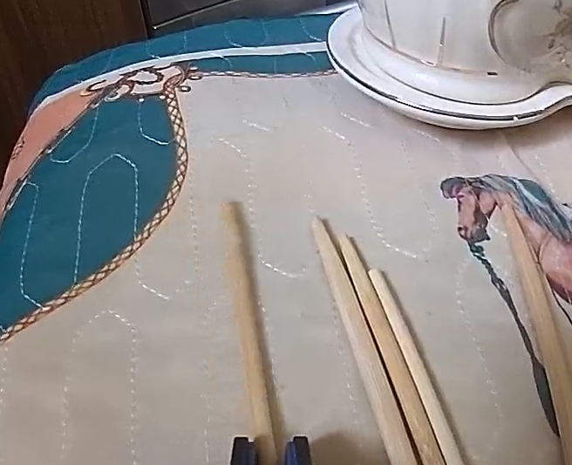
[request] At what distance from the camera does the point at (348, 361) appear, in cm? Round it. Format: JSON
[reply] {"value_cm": 14}
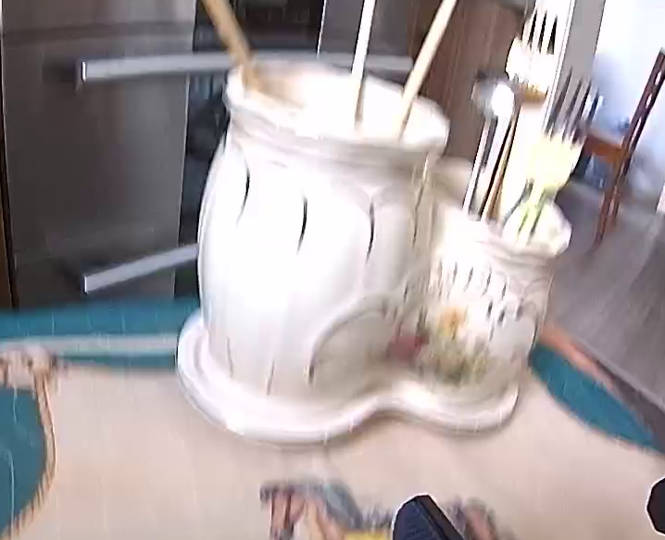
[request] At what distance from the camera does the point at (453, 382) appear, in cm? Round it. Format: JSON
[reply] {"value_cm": 26}
